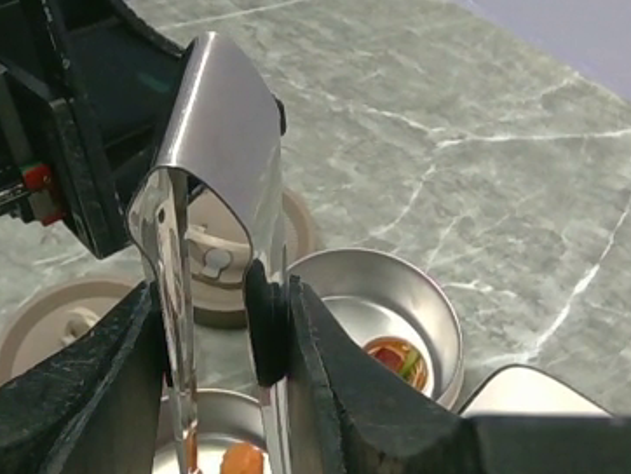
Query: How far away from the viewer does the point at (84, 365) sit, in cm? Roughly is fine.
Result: About 9 cm.
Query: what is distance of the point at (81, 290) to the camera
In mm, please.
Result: About 414 mm.
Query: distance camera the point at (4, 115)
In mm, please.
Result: About 188 mm.
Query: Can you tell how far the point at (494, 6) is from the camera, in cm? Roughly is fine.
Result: About 64 cm.
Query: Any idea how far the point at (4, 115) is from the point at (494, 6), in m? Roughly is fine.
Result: About 0.54 m.
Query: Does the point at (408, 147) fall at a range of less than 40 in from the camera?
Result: Yes.
